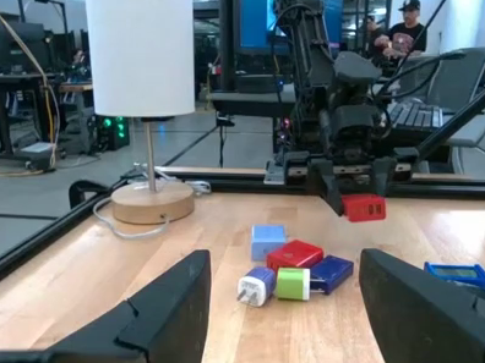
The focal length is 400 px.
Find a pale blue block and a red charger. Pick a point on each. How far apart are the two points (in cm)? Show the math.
Pale blue block: pixel (270, 237), depth ≈ 51.2 cm
Red charger: pixel (299, 254), depth ≈ 46.5 cm
Offset across the image ≈ 3.5 cm
Depth offset = 51.2 - 46.5 = 4.7 cm
Total distance = √(offset across the image² + depth offset²) = √(3.5² + 4.7²) = 5.9 cm
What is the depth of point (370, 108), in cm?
52.0
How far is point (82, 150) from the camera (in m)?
4.902
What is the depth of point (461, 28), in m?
4.576
